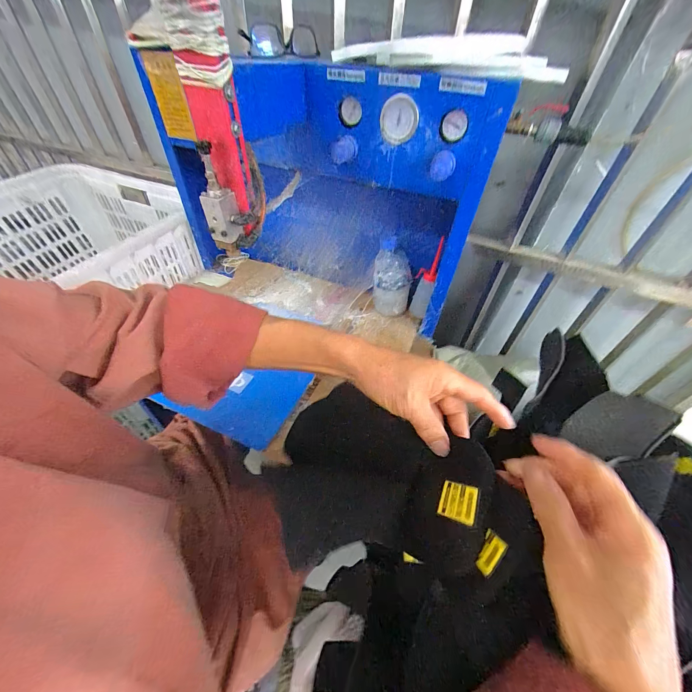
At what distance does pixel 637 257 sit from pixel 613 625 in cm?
61.6

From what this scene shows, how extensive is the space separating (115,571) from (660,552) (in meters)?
0.331

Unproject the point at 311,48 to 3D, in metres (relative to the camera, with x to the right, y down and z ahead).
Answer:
(-0.062, -0.533, 0.528)

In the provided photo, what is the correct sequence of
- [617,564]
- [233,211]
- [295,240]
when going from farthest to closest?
[295,240] → [233,211] → [617,564]

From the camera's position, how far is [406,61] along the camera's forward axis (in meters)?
0.424

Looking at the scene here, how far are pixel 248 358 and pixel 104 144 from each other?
3.513ft

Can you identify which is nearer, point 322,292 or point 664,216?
point 664,216

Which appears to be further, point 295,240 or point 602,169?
point 295,240

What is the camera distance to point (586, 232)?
541 mm

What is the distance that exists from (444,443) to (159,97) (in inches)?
31.80

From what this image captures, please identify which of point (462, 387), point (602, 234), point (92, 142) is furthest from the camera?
point (92, 142)

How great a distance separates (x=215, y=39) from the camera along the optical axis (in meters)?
0.327

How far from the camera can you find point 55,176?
3.011 ft

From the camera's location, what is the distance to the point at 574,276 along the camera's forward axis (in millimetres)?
593

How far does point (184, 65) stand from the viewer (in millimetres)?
348

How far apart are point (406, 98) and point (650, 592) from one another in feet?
1.858

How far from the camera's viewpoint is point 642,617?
6.27 inches

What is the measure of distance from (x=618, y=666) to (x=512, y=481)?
113 millimetres

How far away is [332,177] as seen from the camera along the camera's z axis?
587 millimetres

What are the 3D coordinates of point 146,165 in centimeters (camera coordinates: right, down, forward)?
(-61.1, -55.1, 90.3)

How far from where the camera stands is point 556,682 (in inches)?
6.74

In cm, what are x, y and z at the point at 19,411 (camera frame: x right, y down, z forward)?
(-24.5, 4.9, 22.2)

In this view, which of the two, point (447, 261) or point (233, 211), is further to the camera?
point (447, 261)
